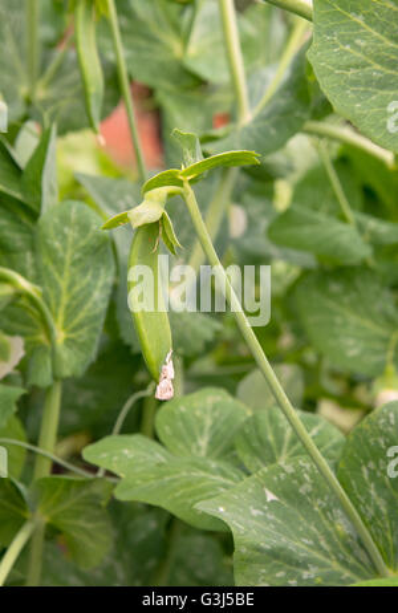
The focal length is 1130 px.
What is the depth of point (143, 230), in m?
0.336
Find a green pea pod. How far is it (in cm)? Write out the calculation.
Position in the image: (151, 297)
Endpoints: (141, 226), (161, 398)
Apparent span = √((161 − 141)² + (398 − 226)²) = 173 px
True span ≈ 5.1 cm
Distance from the camera = focal length × true span / apparent span = 1130 × 5.1 / 173 = 33.3 cm
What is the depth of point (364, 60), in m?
0.368
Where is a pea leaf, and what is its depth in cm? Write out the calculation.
Position in the image: (289, 530)
Endpoints: (224, 492), (372, 576)
Apparent span = √((372 − 224)² + (576 − 492)²) = 170 px
True span ≈ 5.6 cm
Distance from the camera = focal length × true span / apparent span = 1130 × 5.6 / 170 = 37.2 cm
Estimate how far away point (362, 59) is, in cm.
36.8
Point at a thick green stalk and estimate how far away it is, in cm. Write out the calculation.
Position in the image: (277, 386)
Endpoints: (185, 185), (381, 575)
Apparent span = √((381 − 185)² + (575 − 185)²) = 436 px
True span ≈ 13.1 cm
Distance from the camera = focal length × true span / apparent span = 1130 × 13.1 / 436 = 34.0 cm
